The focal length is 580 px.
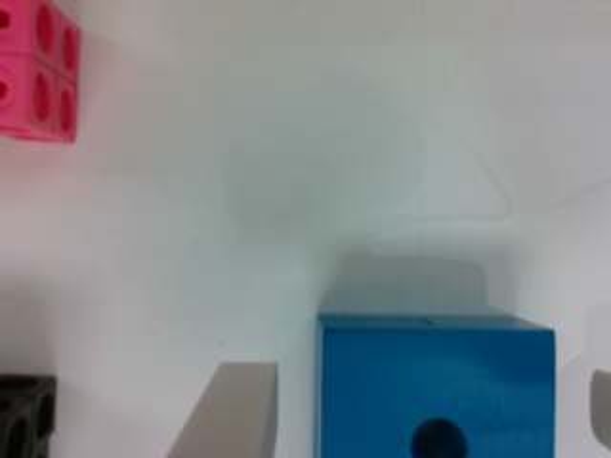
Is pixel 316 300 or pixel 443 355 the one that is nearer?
pixel 443 355

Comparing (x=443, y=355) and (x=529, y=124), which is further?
(x=529, y=124)

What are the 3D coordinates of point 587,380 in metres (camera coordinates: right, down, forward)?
(0.099, 0.054, 0.209)

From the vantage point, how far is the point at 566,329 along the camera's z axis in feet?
0.68

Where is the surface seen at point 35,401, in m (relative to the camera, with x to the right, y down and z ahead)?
(-0.083, 0.053, 0.181)

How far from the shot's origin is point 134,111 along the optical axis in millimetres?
200

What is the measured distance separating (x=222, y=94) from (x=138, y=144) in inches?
1.31

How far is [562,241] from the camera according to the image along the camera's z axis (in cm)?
20.7

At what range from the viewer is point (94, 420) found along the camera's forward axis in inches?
7.90

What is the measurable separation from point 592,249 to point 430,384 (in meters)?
0.08

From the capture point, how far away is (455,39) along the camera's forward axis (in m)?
0.20

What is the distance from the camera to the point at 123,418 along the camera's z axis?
0.20m

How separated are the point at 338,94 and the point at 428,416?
109mm

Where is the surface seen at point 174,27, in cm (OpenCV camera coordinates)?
(-4.5, -6.8, 20.0)

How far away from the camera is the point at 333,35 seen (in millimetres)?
203

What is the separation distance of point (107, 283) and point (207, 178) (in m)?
0.05

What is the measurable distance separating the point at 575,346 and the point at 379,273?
7.4cm

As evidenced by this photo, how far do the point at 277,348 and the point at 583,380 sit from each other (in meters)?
0.11

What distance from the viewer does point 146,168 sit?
0.20m

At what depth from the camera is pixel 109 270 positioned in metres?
0.20
